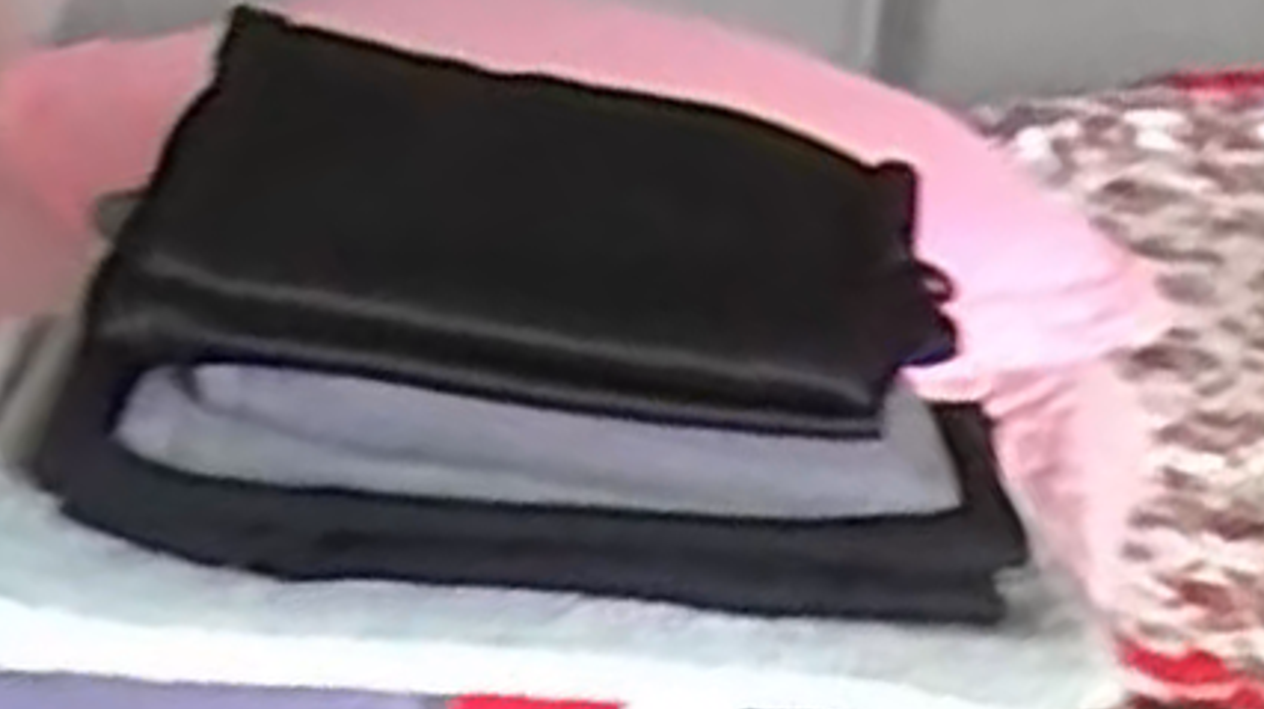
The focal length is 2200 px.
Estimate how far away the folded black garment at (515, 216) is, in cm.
63.2
